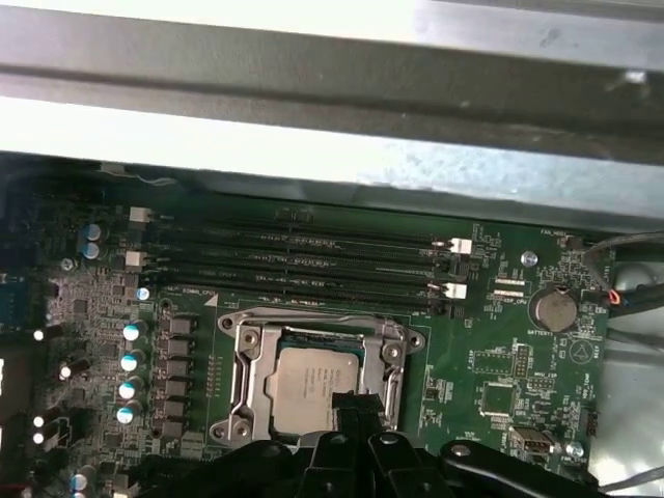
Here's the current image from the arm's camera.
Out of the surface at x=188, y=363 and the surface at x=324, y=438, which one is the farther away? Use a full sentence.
When the surface at x=188, y=363 and the surface at x=324, y=438 are compared by camera distance, the farther is the surface at x=188, y=363.
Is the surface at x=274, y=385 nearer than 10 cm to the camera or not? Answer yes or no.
no
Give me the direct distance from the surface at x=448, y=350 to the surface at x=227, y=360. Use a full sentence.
In the real scene, the surface at x=448, y=350 and the surface at x=227, y=360 are separated by 11.2 cm, point to point.
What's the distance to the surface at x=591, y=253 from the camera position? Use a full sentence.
The camera's distance to the surface at x=591, y=253 comes out to 20.4 cm.
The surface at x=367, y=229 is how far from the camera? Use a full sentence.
The estimated depth of the surface at x=367, y=229 from the camera is 20.4 cm.
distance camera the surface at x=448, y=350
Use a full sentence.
The z-distance from the camera to the surface at x=448, y=350 is 20.8 cm.
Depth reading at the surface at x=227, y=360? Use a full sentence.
Along the camera's viewing axis, the surface at x=227, y=360 is 20.8 cm out.
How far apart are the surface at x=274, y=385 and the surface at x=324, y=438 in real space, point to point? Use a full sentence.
Going straight from the surface at x=274, y=385 to the surface at x=324, y=438 covers 9.3 cm.
